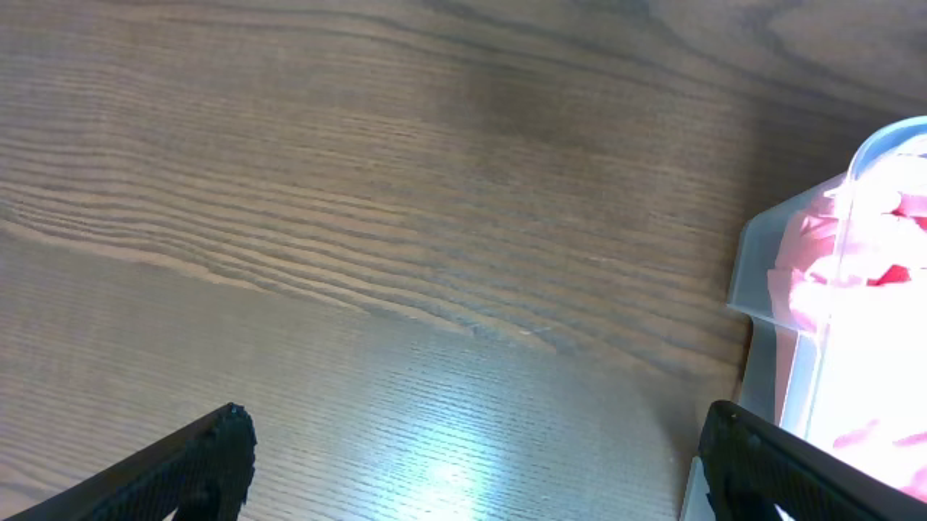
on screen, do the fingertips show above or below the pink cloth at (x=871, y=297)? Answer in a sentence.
The fingertips appear below the pink cloth at (x=871, y=297) in the picture.
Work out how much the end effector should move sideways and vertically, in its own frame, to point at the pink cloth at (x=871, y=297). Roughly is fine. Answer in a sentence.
The gripper should go 0.19 m right and 0.04 m down.
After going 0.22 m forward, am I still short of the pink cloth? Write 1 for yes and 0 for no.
0
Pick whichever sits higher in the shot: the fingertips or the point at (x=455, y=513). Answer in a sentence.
In the shot, the fingertips appear higher than the point at (x=455, y=513).
